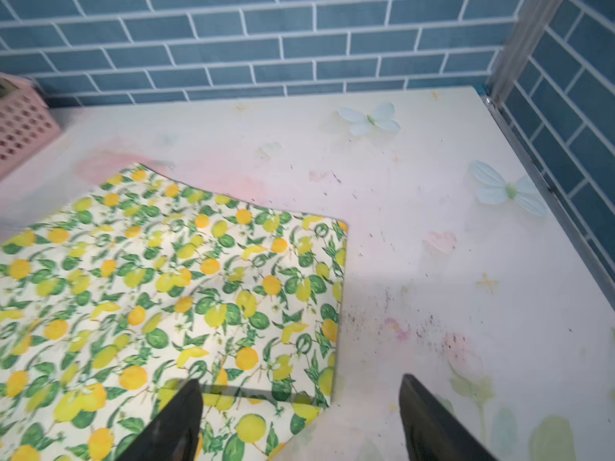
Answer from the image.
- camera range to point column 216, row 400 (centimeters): 24.3
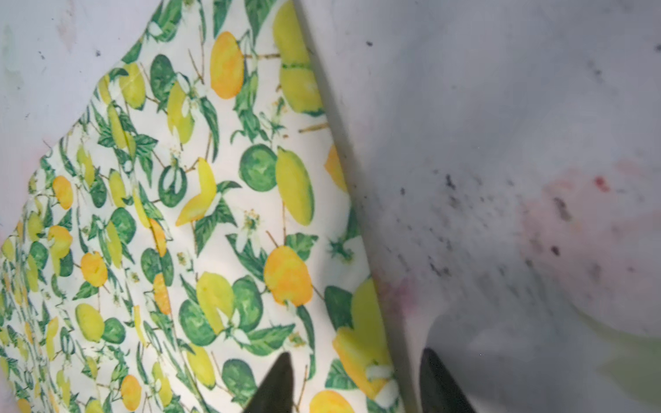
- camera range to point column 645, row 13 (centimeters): 5.7
